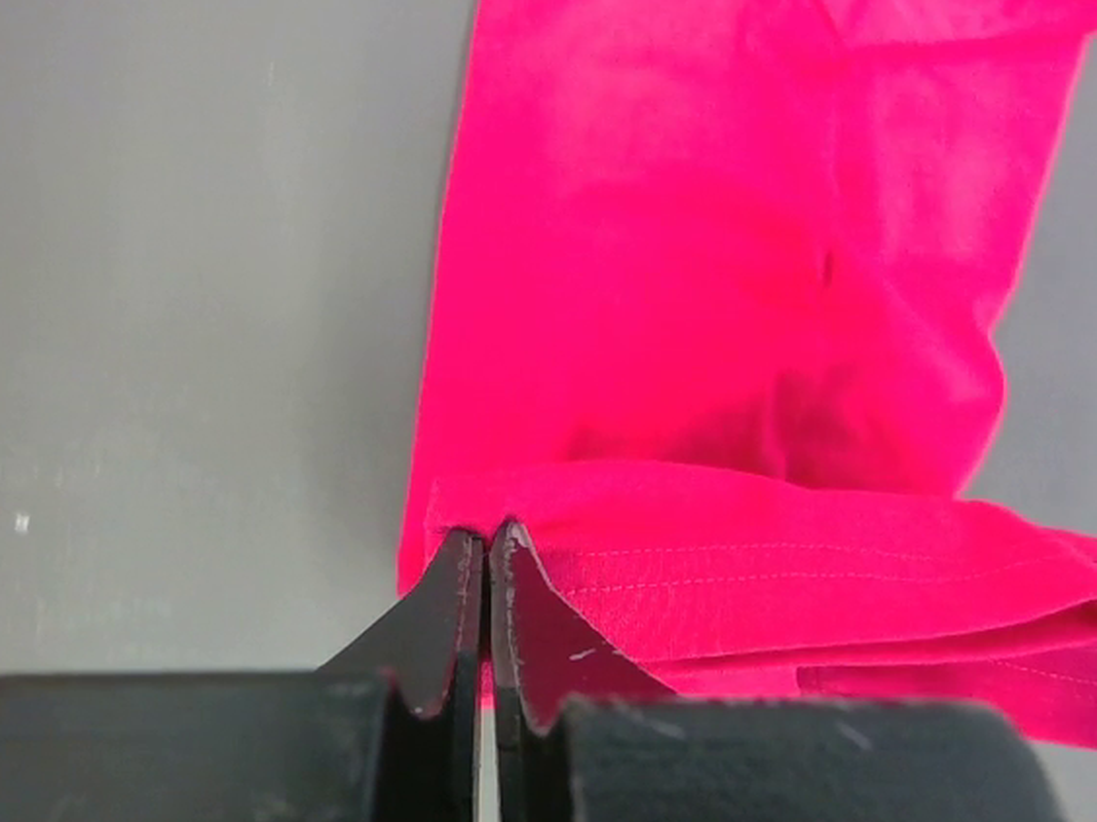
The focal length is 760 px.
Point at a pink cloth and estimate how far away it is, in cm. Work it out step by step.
Location: (739, 209)
Edges: (427, 361), (996, 361)
Size in the image = 996 − 427 = 569 px
Physical size ≈ 20.9 cm
Depth = focal length × physical size / size in the image = 760 × 20.9 / 569 = 27.9 cm
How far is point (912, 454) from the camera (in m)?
0.272
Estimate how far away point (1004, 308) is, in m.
0.290
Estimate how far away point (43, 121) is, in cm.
24.4
